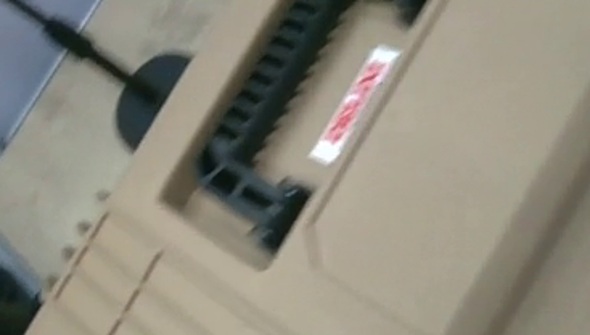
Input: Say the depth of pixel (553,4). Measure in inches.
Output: 10.0
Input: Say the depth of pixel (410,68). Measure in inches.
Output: 11.1
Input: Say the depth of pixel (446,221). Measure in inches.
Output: 10.1
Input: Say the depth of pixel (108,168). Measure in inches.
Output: 25.4
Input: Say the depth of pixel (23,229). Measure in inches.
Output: 27.0
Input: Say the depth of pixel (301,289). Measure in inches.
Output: 11.1
